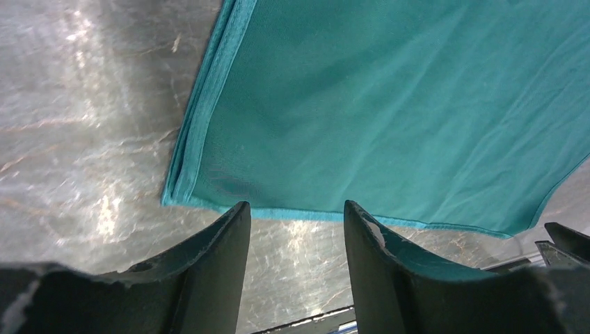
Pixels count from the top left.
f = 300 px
How far away from the viewer does pixel (245, 18) sit, in cm? No need to be exact.
roughly 13 cm

How far away from the viewer does pixel (232, 184) sit, in cm? No need to be exact.
roughly 19 cm

How far away from the viewer does pixel (358, 222) sit, in cm? No need to be exact.
roughly 11 cm

How far away from the viewer does pixel (361, 78) sit, in cm? No need to be exact.
roughly 18 cm

How far away from the viewer does pixel (49, 175) sit, in cm? No need to be exact.
roughly 14 cm

